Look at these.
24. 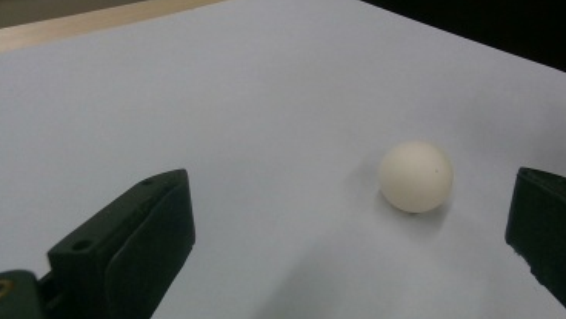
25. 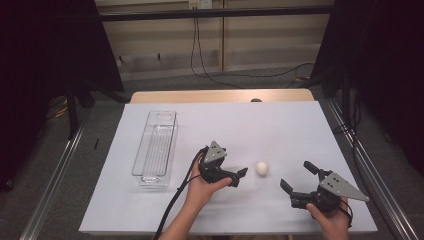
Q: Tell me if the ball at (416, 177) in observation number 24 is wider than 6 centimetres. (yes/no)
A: No
